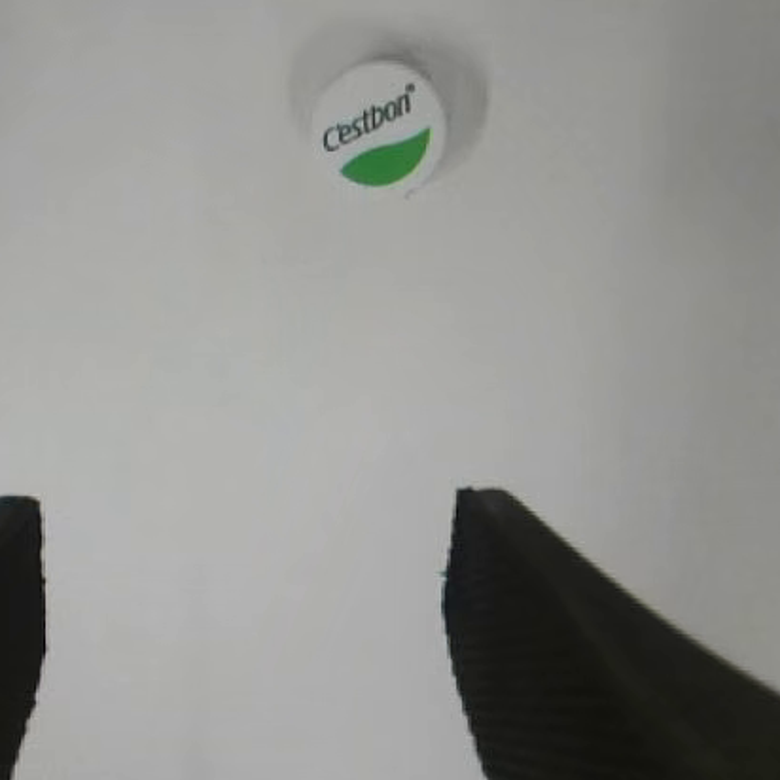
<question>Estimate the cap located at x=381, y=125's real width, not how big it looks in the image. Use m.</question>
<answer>~0.030 m</answer>
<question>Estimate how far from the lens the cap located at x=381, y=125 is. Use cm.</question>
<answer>~20.6 cm</answer>
